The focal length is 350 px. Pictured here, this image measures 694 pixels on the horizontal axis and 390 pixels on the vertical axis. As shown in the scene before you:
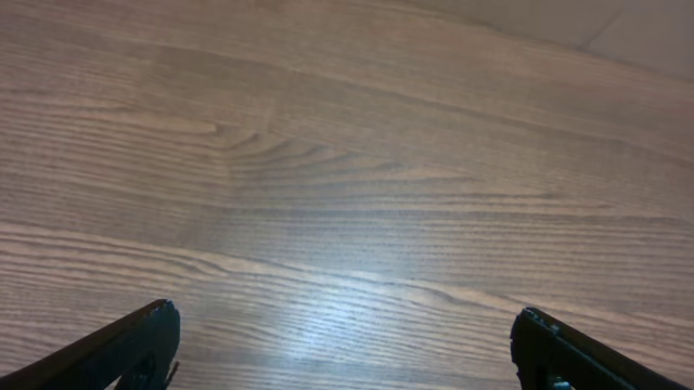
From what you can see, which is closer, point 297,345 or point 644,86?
point 297,345

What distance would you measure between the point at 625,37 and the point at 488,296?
17.16 inches

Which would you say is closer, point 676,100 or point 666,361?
point 666,361

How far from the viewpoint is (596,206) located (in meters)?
0.40

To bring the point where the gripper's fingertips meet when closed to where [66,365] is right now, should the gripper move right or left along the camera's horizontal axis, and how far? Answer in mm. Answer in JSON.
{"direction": "left", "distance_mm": 47}

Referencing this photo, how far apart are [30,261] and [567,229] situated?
48.1 centimetres

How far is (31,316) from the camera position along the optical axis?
241 millimetres

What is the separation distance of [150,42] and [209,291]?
0.860 feet

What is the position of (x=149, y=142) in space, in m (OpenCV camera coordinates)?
(-0.177, -0.048, 0.311)

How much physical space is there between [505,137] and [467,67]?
10.5 centimetres

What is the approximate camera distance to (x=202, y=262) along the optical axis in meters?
0.28

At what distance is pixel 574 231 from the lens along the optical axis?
1.230ft

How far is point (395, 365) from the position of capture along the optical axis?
28.0 centimetres

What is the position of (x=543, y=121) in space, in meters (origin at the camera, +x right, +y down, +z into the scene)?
(0.242, -0.092, 0.433)

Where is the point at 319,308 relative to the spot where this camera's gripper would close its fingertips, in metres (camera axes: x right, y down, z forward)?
(-0.023, 0.057, 0.190)

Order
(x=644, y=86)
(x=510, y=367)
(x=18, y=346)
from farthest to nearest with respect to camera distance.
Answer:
(x=644, y=86)
(x=510, y=367)
(x=18, y=346)

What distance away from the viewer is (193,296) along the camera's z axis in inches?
10.57

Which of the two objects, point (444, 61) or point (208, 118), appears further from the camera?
point (444, 61)

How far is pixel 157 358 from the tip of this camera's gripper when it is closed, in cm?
4.7

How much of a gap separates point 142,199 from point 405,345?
0.25 metres

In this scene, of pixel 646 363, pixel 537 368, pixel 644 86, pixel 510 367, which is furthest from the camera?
pixel 644 86

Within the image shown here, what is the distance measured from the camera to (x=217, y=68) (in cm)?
35.9

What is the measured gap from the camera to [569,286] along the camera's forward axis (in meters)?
0.35

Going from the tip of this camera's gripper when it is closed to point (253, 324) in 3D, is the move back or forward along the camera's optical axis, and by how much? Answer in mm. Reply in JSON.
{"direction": "forward", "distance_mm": 175}

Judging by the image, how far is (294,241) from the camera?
0.997 feet

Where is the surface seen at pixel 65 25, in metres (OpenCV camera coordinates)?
(-0.277, -0.167, 0.342)

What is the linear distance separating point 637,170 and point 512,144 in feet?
0.57
